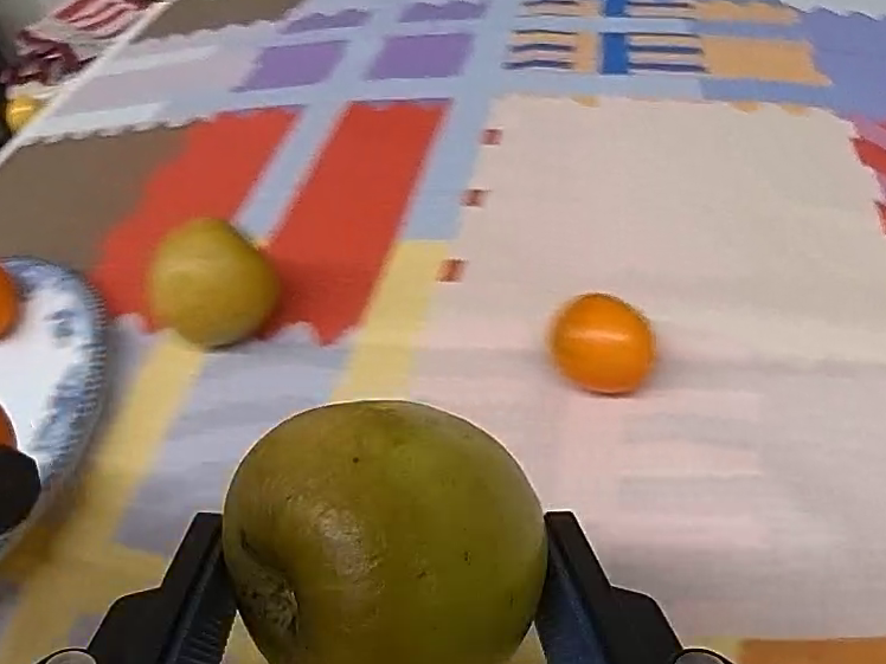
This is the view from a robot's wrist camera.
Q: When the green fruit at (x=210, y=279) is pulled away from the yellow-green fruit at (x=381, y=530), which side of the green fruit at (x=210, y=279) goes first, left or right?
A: left
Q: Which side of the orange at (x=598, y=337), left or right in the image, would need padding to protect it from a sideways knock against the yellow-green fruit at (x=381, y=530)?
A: left
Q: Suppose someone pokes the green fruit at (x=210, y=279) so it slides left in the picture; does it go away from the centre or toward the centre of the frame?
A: away from the centre
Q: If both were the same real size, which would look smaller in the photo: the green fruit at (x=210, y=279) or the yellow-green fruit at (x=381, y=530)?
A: the green fruit
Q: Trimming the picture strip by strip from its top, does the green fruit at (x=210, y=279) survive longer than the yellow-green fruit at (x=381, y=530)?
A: no
